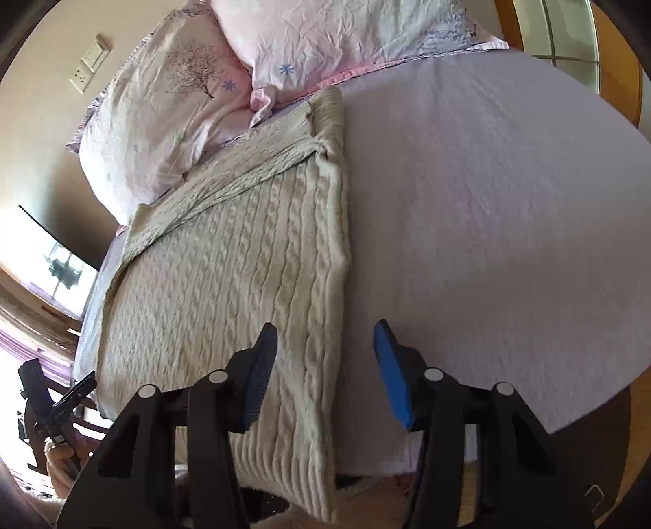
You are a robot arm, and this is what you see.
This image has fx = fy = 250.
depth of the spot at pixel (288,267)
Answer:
Roughly 0.168 m.
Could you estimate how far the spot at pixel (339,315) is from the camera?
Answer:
The camera is 0.136 m from the spot at pixel (339,315).
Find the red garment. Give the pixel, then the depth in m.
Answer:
I don't see a red garment.
